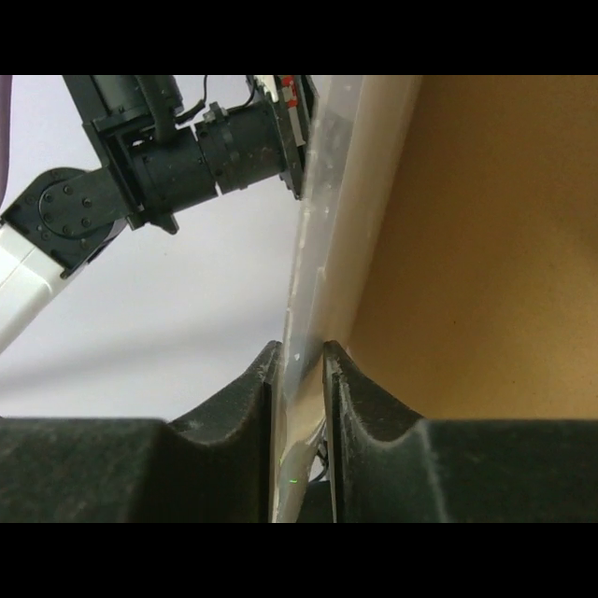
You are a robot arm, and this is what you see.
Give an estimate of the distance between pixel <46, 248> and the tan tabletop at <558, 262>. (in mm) 321
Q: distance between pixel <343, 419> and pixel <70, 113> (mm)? 472
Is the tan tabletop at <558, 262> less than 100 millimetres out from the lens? no
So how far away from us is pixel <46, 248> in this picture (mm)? 294
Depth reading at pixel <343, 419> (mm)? 86
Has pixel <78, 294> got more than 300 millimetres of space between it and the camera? yes
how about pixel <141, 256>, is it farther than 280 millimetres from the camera yes
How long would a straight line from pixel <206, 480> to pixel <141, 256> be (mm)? 535
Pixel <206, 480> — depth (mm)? 51
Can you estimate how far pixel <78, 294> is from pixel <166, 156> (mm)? 355
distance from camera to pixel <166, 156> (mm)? 297
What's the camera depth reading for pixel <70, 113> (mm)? 424
